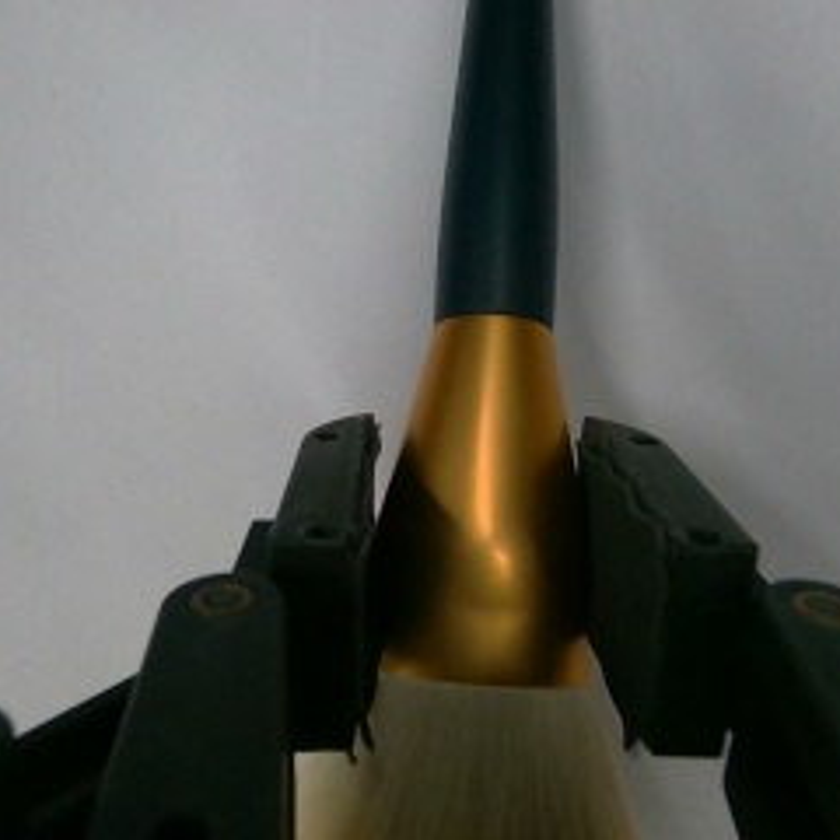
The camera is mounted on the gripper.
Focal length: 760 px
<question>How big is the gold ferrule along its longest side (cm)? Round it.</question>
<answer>4cm</answer>
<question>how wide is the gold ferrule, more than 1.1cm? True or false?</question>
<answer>true</answer>
